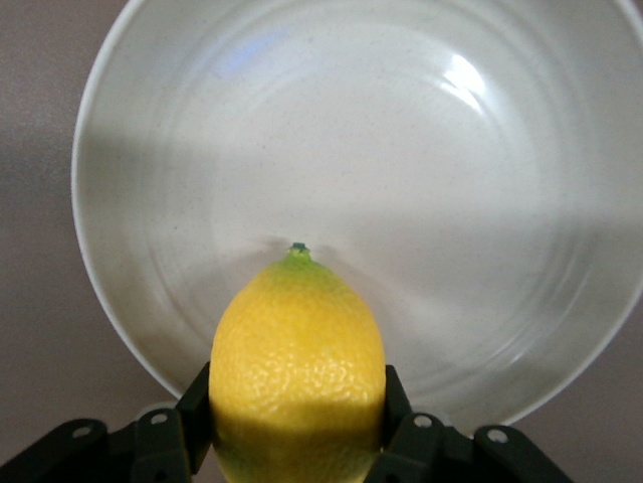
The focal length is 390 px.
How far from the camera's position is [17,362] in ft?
0.555

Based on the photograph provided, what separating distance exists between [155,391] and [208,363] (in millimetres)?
44

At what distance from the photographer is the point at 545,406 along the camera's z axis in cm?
18.5

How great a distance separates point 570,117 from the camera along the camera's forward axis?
0.502 ft

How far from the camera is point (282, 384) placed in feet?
0.371

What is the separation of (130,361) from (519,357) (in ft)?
0.561

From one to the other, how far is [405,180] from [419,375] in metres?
0.085

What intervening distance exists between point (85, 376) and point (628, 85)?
0.253m

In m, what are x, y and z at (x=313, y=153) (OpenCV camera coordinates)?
(-0.004, -0.037, 0.158)

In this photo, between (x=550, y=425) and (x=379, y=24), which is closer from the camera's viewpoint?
(x=379, y=24)

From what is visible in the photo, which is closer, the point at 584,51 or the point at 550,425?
the point at 584,51

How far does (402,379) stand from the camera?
17.2 centimetres

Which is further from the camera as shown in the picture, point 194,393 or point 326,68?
point 326,68

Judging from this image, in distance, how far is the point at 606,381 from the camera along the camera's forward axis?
185mm

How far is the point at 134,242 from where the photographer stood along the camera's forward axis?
6.05 inches

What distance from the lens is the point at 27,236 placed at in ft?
0.530

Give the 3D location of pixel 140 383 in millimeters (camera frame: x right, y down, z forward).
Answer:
(-83, 62, 174)
